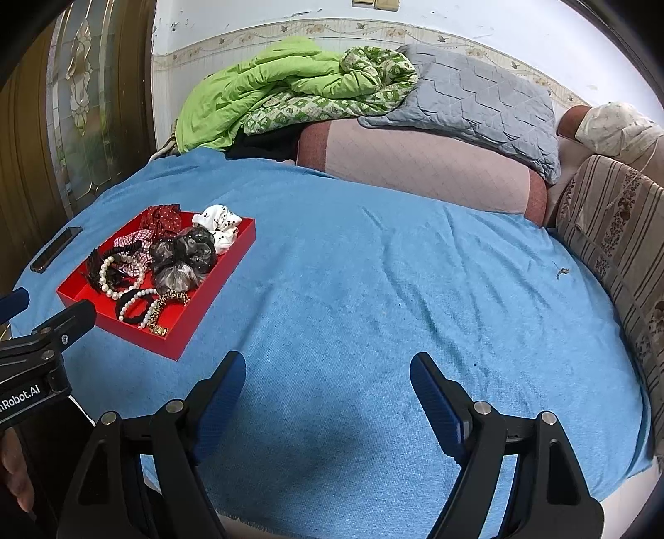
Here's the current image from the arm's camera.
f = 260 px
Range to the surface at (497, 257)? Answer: In camera coordinates, the surface at (497, 257) has a depth of 0.407 m.
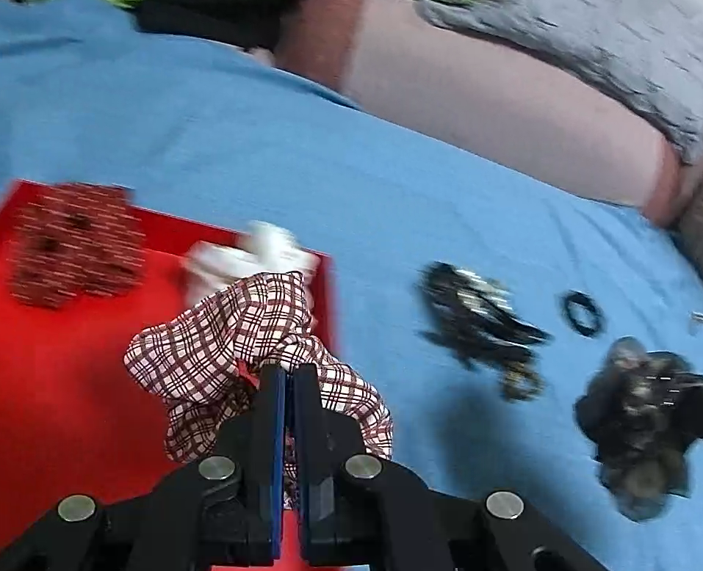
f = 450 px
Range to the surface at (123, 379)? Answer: In camera coordinates, the surface at (123, 379) has a depth of 0.227 m.
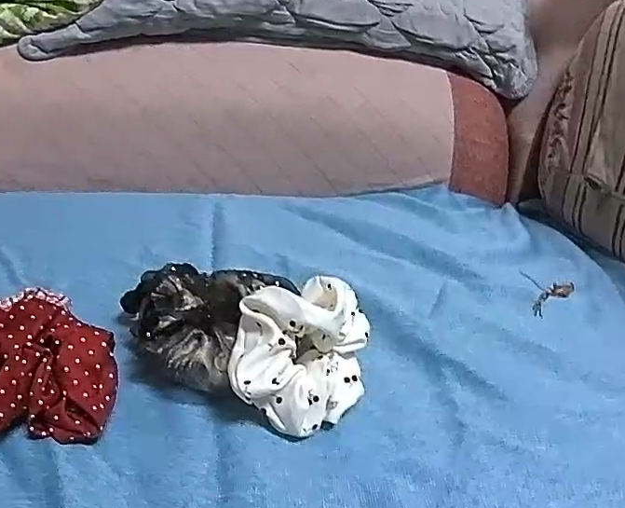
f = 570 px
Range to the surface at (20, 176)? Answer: In camera coordinates, the surface at (20, 176) has a depth of 0.627 m.
